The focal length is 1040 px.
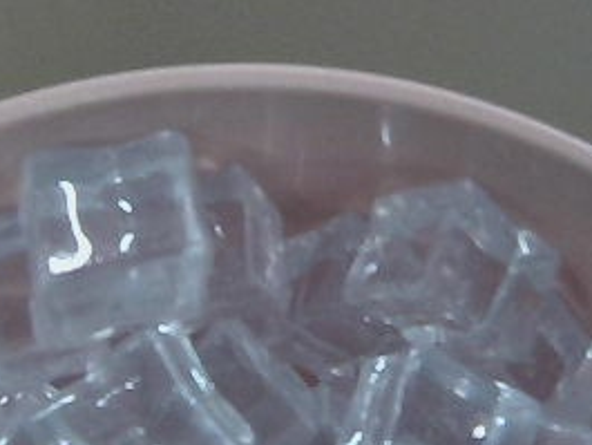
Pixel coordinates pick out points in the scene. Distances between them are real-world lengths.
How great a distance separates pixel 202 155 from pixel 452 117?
0.038 metres

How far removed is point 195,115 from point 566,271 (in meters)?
0.064

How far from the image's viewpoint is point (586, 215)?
149mm

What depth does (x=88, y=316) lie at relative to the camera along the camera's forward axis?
0.508 feet

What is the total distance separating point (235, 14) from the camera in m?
0.236

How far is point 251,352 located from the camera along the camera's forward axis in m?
0.162

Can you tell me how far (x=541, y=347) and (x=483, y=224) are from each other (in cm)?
2.3

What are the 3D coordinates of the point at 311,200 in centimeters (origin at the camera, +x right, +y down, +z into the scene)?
(0.3, -0.4, 16.7)

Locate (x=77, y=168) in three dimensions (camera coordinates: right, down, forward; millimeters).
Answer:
(-31, -8, 147)

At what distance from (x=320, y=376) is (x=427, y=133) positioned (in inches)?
1.79

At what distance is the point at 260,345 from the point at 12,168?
0.048m

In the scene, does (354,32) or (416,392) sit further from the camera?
(354,32)

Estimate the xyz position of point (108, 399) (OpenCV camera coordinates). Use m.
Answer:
(-0.028, 0.026, 0.159)

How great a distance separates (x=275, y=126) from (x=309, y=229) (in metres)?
0.027

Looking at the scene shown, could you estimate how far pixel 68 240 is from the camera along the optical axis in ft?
0.497

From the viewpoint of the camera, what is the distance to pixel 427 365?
0.541 ft

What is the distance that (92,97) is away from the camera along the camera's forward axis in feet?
0.440

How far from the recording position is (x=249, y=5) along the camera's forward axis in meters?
0.236

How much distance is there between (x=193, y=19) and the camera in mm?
235
